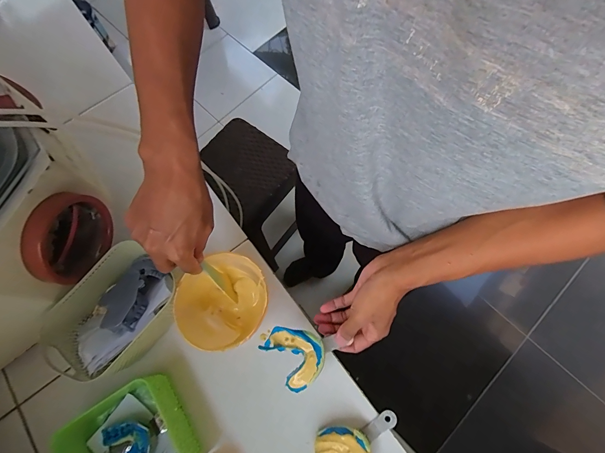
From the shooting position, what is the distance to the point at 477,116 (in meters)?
0.20

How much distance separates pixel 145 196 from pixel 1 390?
402mm

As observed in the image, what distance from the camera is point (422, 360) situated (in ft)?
4.67

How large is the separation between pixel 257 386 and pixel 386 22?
1.550 feet

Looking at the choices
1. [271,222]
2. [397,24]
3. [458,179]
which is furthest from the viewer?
[271,222]

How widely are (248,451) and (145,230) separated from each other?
33.0 cm

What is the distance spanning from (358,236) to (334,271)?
829 mm

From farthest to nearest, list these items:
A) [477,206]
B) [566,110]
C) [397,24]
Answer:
[477,206] → [397,24] → [566,110]

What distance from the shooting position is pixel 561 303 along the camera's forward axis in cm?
123.9

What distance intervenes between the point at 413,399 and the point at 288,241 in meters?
0.83

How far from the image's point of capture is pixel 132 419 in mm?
428

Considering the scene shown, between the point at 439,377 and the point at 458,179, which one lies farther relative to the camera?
the point at 439,377

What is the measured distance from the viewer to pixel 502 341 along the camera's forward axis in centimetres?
125.6

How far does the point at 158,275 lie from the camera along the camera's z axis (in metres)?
0.46

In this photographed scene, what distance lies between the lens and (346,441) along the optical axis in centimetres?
39.5

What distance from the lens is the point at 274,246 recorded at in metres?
1.18

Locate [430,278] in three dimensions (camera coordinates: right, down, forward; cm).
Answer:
(14.3, 5.8, 35.9)

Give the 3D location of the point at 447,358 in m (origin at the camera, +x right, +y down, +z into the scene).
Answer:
(0.615, 0.562, 1.360)

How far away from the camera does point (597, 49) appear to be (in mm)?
141

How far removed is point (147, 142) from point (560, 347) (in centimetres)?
153.0

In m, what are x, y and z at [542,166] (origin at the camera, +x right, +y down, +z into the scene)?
(0.152, -0.038, 0.204)

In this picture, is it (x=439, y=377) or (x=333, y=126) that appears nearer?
(x=333, y=126)
